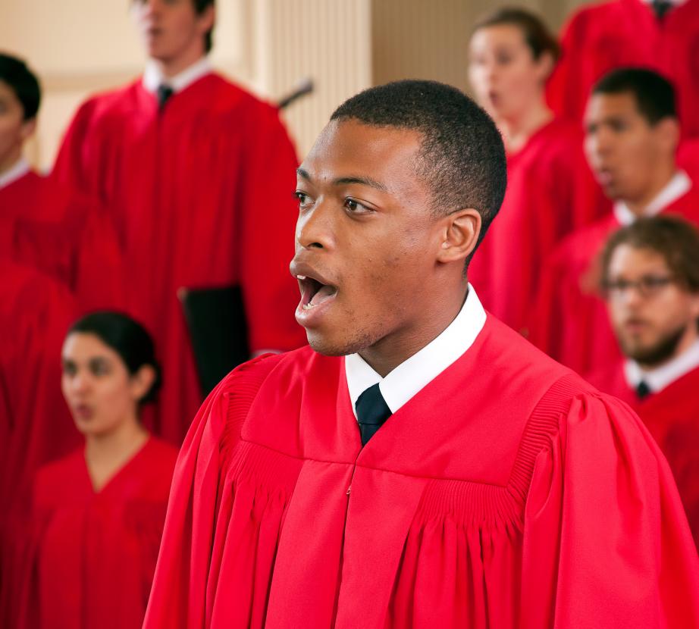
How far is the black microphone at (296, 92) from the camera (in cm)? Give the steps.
Edges: (277, 109), (314, 81)
Actual size across the view ≈ 16.1 cm
Size in the image = √((314 − 277)² + (109 − 81)²) = 46 px
Focal length ≈ 2410 px
Depth = focal length × actual size / size in the image = 2410 × 16.1 / 46 = 843.5 cm
